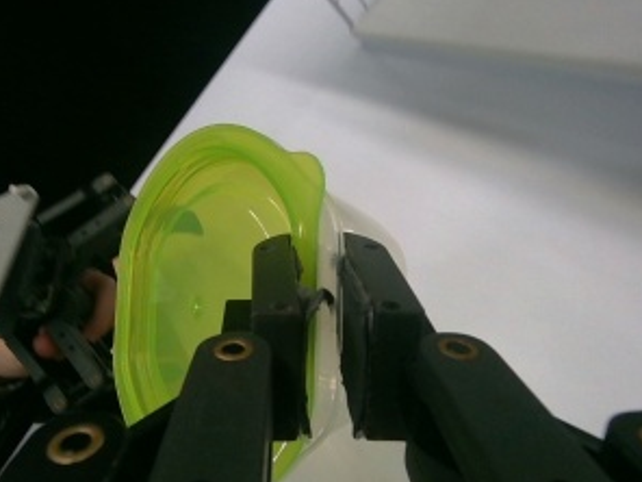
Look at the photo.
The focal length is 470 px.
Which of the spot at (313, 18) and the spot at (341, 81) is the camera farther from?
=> The spot at (313, 18)
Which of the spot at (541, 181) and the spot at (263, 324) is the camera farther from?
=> The spot at (541, 181)
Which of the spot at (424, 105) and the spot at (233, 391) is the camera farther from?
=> The spot at (424, 105)
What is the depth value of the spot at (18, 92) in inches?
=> 37.6 inches
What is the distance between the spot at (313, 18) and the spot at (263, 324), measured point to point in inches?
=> 15.4 inches
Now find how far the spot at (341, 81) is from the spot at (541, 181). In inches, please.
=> 6.9 inches
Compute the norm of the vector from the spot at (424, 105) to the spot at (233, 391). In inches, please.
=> 9.7 inches
